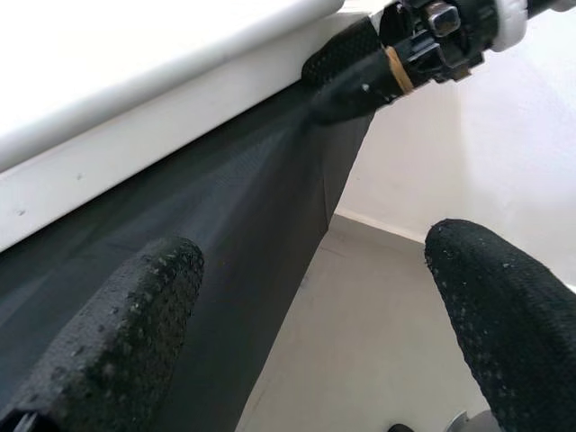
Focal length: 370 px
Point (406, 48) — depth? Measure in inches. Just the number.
7.7
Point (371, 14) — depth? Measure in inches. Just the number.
8.8
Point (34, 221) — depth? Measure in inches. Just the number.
6.4
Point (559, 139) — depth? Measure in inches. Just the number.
23.4
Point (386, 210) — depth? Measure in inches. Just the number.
34.0
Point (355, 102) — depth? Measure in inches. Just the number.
8.7
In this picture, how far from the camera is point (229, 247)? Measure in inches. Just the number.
7.1
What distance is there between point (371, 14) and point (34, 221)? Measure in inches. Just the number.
8.6
